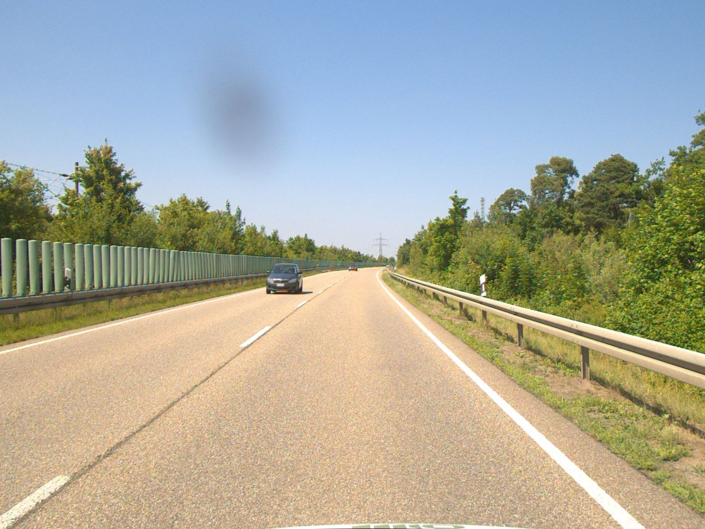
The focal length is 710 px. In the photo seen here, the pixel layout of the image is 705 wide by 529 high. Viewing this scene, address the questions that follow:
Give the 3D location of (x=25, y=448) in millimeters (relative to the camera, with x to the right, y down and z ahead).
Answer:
(-2709, 1451, 5980)

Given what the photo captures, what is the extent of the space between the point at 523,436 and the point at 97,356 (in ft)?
25.2

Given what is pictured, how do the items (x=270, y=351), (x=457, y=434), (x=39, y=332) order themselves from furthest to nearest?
(x=39, y=332) → (x=270, y=351) → (x=457, y=434)

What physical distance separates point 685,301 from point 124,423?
9726mm

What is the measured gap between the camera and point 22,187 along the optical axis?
78.9 ft

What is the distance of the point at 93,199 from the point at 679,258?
1093 inches

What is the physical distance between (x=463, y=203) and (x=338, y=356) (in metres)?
42.0

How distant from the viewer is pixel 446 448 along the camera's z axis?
606 cm

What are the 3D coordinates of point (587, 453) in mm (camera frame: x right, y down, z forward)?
(1982, 1520, 5969)

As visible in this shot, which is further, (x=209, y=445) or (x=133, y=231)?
(x=133, y=231)

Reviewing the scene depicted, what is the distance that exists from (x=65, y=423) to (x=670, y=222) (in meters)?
11.9

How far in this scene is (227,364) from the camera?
1092 centimetres

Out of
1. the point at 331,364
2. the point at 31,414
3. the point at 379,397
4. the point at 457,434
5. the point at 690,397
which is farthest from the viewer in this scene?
the point at 331,364

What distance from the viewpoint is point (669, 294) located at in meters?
14.3

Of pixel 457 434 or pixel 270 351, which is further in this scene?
pixel 270 351

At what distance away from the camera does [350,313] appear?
2182cm

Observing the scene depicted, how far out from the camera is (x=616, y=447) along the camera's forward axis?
20.2 ft

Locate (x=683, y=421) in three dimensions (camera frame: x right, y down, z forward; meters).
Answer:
(3.49, 1.58, 7.43)

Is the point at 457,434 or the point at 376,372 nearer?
the point at 457,434

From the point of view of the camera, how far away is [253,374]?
9879mm

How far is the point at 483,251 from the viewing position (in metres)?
36.7

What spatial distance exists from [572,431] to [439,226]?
46.3m

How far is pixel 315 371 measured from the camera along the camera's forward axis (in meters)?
10.3
